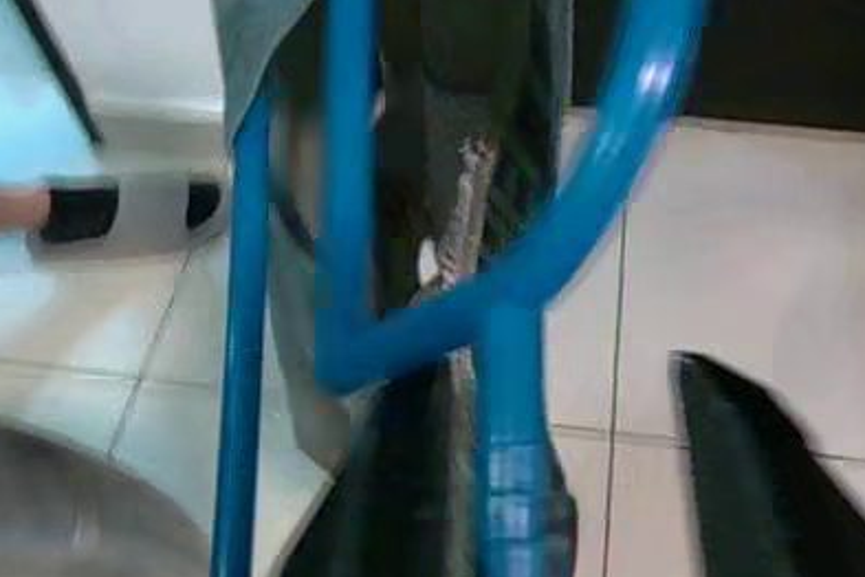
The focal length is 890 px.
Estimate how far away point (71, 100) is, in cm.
115.3
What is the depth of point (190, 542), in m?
0.51
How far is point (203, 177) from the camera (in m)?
1.14
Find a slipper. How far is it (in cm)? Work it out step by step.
Pixel: (135, 216)
Edges: (125, 176), (130, 257)
Size in the image = sqrt((130 - 125)^2 + (257 - 176)^2) = 81 px
Actual size: about 10.2 cm
Depth = focal length * actual size / size in the image = 890 * 10.2 / 81 = 112.1 cm
